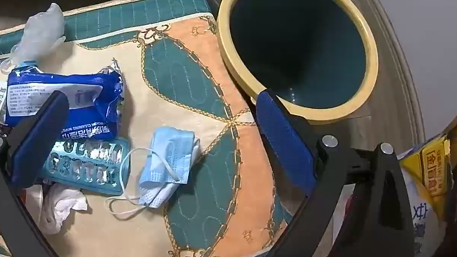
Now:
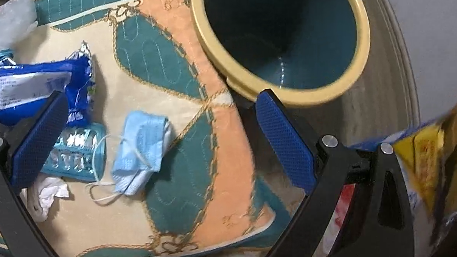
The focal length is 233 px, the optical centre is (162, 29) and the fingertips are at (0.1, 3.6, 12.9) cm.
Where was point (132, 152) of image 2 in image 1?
[161, 165]
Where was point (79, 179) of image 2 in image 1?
[101, 192]
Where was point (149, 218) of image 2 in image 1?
[170, 232]
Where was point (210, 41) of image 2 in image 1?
[235, 62]
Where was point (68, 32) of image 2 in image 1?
[95, 50]
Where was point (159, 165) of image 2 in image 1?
[187, 178]
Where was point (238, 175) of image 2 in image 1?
[259, 190]
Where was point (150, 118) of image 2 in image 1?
[179, 133]
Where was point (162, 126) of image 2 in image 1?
[191, 140]
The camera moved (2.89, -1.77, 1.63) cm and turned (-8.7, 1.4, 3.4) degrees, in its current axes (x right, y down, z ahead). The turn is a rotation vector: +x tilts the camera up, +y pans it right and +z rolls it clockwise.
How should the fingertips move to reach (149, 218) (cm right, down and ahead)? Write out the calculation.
In image 1: (170, 232)
Lens distortion: too large to triangulate
Depth ≈ 18.4 cm
Right of the camera ≈ -1.4 cm
Down from the camera ≈ 19.6 cm
Offset = (right, down, depth) - fingertips = (-1.4, 19.6, 18.4) - (0.1, 3.6, 12.9) = (-1.5, 16.0, 5.5) cm
Between the fingers? no
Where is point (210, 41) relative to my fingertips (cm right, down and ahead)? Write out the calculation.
In image 1: (235, 62)
Lens distortion: too large to triangulate
Depth ≈ 24.3 cm
Right of the camera = (x - centre x) * depth / focal length = (210 - 162) * 24.3 / 233 = 5.0 cm
Down from the camera = (y - centre y) * depth / focal length = (41 - 29) * 24.3 / 233 = 1.3 cm
Offset = (right, down, depth) - fingertips = (5.0, 1.3, 24.3) - (0.1, 3.6, 12.9) = (4.9, -2.3, 11.4) cm
Between the fingers? no
